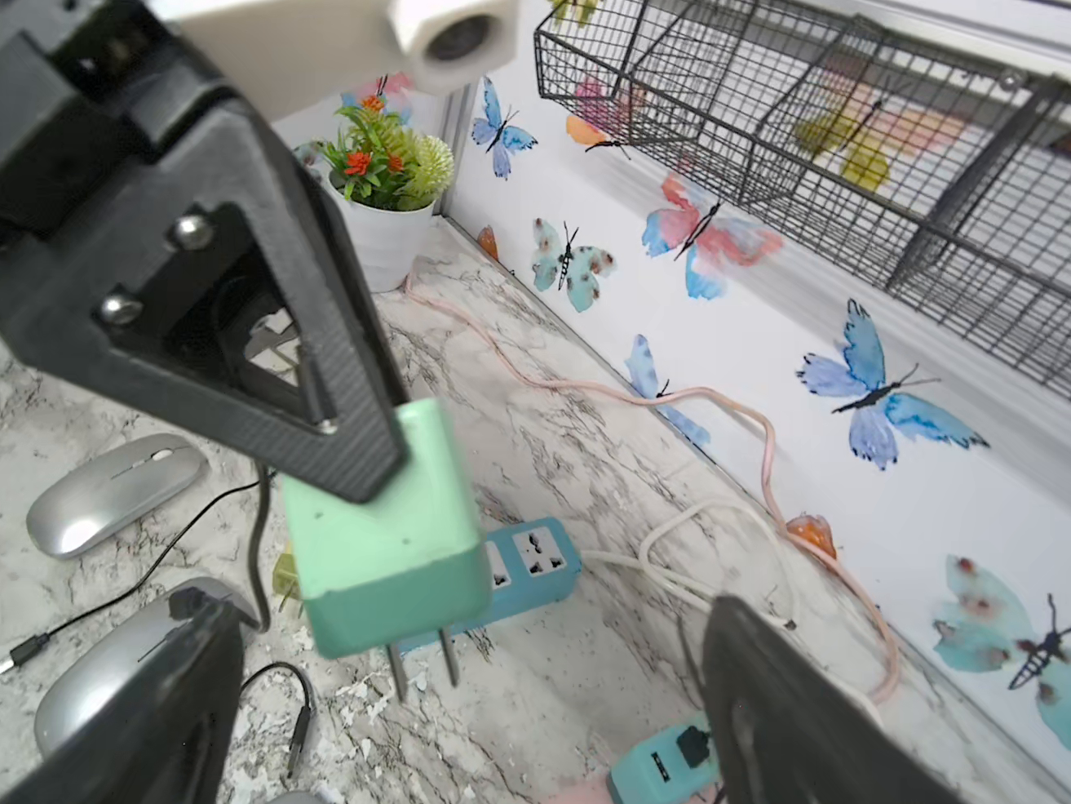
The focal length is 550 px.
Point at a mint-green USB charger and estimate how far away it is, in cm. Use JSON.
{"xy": [392, 539], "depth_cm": 11.3}
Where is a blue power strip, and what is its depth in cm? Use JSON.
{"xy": [526, 566], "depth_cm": 40.7}
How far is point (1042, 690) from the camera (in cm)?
42.8
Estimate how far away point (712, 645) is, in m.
0.089
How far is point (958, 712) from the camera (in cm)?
43.3
